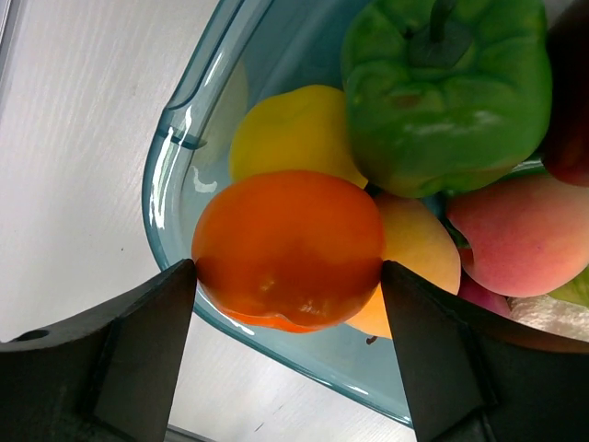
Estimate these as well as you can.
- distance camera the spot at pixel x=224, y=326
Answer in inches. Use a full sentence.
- The spot at pixel x=224, y=326 sits 7.2 in from the camera.
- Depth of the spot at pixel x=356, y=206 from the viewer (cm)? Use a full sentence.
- The spot at pixel x=356, y=206 has a depth from the camera of 13.6 cm.
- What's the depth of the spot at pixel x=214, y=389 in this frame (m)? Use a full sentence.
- In camera coordinates, the spot at pixel x=214, y=389 has a depth of 0.324 m.
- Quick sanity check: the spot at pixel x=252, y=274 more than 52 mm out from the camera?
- Yes.
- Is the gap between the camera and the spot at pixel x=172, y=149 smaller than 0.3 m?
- Yes.
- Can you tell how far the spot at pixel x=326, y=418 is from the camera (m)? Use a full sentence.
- The range from the camera to the spot at pixel x=326, y=418 is 0.342 m.
